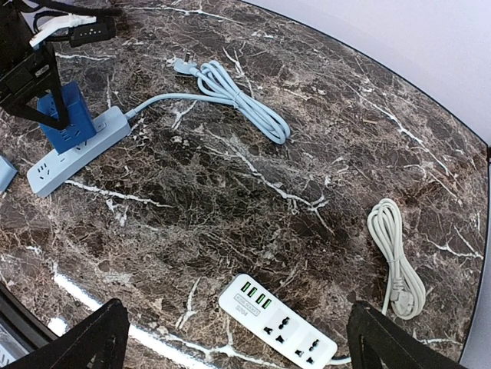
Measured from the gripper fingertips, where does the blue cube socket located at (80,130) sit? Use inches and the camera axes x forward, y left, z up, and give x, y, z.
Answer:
(7.4, 7.7, 4.7)
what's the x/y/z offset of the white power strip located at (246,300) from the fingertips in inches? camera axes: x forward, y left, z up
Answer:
(7.2, -0.4, -3.0)
